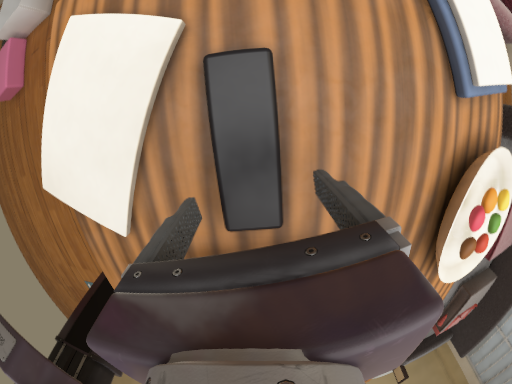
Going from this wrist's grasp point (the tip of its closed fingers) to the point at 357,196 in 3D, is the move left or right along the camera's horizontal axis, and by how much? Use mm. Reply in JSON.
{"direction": "right", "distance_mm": 63}

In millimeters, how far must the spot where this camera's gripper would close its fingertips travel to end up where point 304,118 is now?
97

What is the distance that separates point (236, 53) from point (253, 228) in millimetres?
188

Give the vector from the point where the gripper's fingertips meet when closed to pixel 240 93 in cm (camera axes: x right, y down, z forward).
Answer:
(-1.4, -9.7, -0.8)

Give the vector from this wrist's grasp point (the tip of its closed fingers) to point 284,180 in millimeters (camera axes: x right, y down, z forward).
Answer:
(33, -16, 40)

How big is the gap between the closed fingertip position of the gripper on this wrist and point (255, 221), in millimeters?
52

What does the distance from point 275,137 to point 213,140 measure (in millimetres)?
61

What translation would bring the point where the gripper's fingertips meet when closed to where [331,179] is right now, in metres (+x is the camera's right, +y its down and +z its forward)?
(0.058, -0.013, -0.039)

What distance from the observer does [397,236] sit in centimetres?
7.3

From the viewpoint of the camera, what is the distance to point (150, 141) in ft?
0.680

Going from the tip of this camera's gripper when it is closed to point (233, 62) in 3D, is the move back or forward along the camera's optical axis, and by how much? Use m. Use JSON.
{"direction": "back", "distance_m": 0.020}

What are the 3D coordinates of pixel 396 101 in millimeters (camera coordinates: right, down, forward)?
(170, -109, 188)

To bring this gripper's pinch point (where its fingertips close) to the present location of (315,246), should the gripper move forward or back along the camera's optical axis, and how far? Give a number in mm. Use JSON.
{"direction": "back", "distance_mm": 118}

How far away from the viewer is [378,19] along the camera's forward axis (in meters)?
0.149

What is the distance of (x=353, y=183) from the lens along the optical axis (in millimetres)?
228

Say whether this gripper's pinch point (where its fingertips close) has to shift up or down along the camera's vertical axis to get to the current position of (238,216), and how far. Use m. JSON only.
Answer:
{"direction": "down", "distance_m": 0.024}

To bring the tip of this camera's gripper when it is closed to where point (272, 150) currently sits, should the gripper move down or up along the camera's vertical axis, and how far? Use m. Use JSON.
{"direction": "up", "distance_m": 0.045}

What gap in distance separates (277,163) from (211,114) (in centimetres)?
8.2

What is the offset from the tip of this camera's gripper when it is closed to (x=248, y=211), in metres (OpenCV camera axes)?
(-0.007, 0.018, 0.038)

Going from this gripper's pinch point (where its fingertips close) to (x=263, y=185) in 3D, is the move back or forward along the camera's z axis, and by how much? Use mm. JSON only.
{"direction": "forward", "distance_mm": 27}
